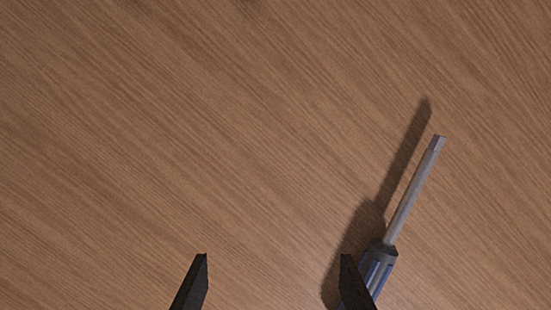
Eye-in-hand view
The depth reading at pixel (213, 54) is 160 mm.
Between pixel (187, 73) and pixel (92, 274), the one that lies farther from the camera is pixel (92, 274).
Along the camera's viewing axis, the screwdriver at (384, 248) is 170 mm out.
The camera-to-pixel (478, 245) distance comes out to 189 mm.
